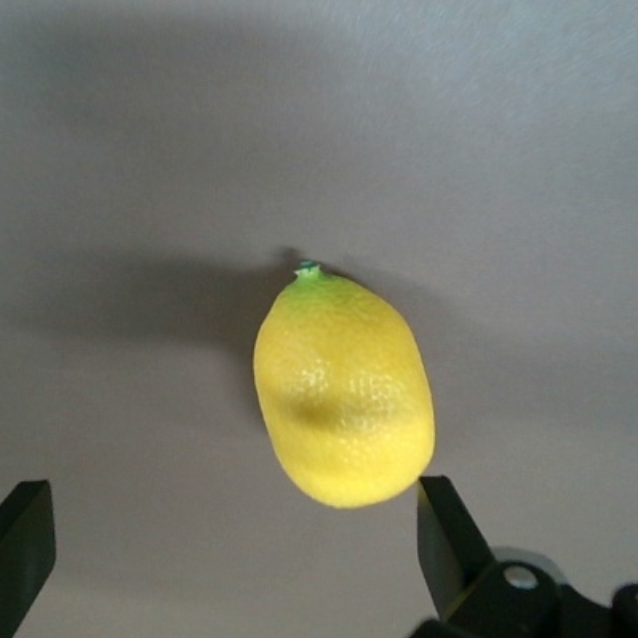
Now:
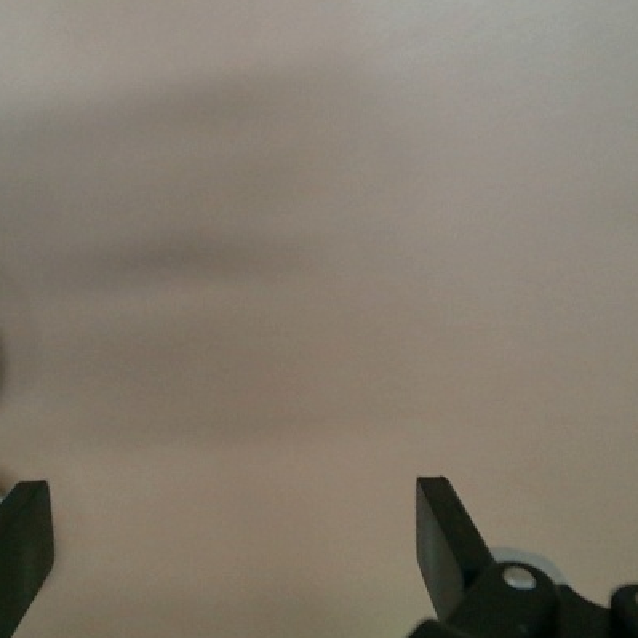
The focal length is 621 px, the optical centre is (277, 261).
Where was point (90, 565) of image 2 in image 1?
out of view
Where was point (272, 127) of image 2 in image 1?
[69, 86]
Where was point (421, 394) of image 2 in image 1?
[238, 585]
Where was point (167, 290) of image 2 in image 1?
out of view
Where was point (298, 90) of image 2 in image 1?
[131, 29]
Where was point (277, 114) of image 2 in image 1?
[83, 64]
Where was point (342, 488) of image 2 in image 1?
out of view
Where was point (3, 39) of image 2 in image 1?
out of view
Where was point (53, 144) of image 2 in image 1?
out of view
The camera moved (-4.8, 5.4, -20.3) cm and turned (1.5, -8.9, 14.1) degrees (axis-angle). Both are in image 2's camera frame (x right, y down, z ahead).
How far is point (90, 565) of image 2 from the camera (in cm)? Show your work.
Match in image 1: out of view, so can't triangulate
Estimated depth ~ 60.2 cm
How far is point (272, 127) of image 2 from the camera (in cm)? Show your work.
Match in image 1: (69, 86)
Lens distortion: small
Corrected for the turn = (69, 86) rotated by (-1.5, 8.9, -14.1) degrees = (140, 152)
Parallax in x = 140 - 272 = -132 px
Pixels from centre = 140 - 277 = -137 px
Depth = (focal length * move right - pixels from centre * move ahead) / parallax = (621 * (-4.8) - (-137) * (-20.3)) / (-132) = (-2980.8 - 2781.1) / (-132) = -5761.9 / (-132) = 43.7 cm
